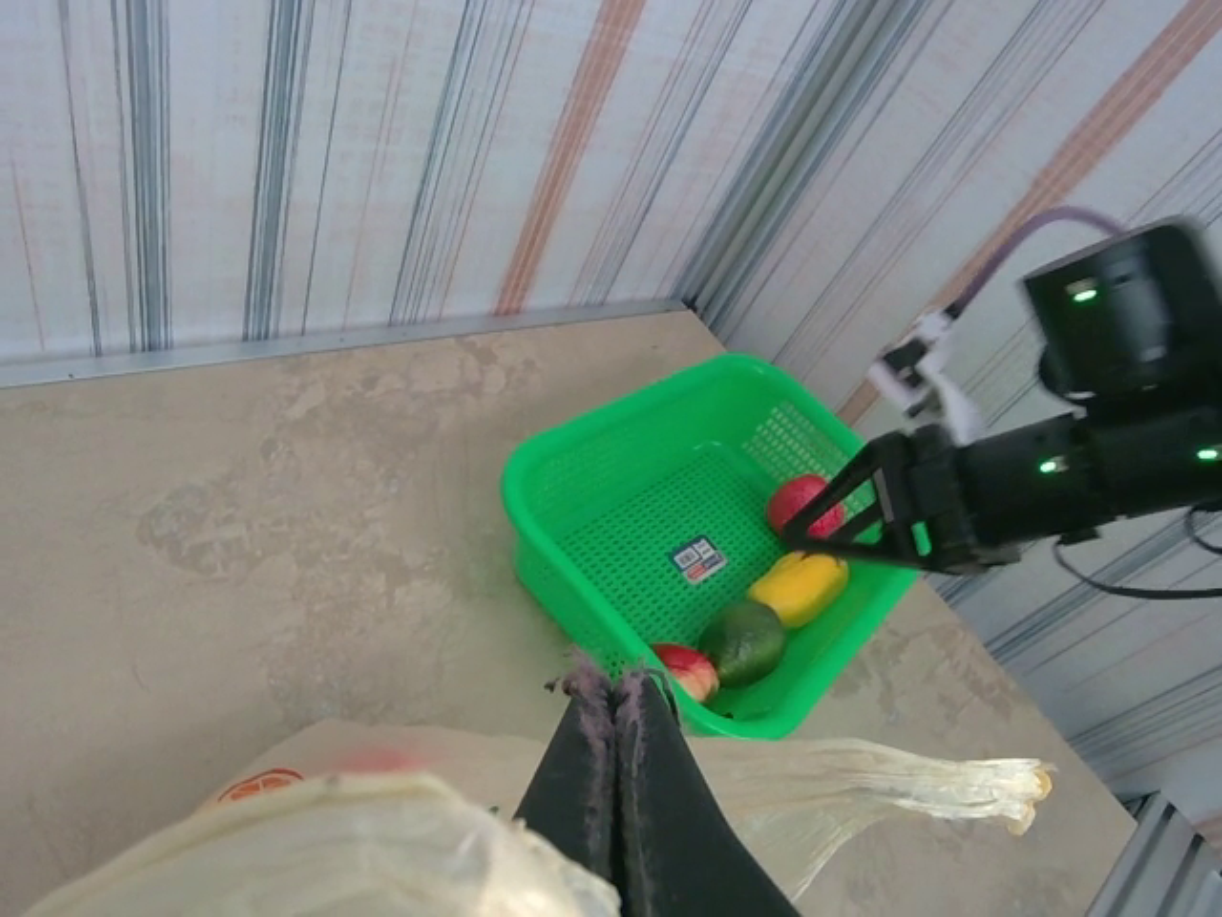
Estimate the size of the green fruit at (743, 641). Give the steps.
Real size ≈ 5.5 cm
Edge pixels: (723, 610), (765, 674)
Size in the image = sqrt((765 - 723)^2 + (674 - 610)^2) = 77 px
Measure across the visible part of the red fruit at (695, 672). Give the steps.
Real size ≈ 4.4 cm
Edge pixels: (671, 644), (713, 694)
Size in the image = sqrt((713 - 671)^2 + (694 - 644)^2) = 65 px
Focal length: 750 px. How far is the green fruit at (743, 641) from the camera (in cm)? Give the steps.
Distance from the camera = focal length * real size / size in the image = 750 * 5.5 / 77 = 53.6 cm
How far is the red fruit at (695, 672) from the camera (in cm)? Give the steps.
Distance from the camera = focal length * real size / size in the image = 750 * 4.4 / 65 = 50.8 cm
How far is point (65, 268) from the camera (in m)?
0.523
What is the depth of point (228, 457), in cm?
54.8
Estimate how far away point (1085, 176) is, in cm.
65.9
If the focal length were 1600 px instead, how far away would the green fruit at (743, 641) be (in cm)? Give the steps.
Distance from the camera = focal length * real size / size in the image = 1600 * 5.5 / 77 = 114.3 cm
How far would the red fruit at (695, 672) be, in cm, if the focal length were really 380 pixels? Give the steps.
Distance from the camera = focal length * real size / size in the image = 380 * 4.4 / 65 = 25.7 cm
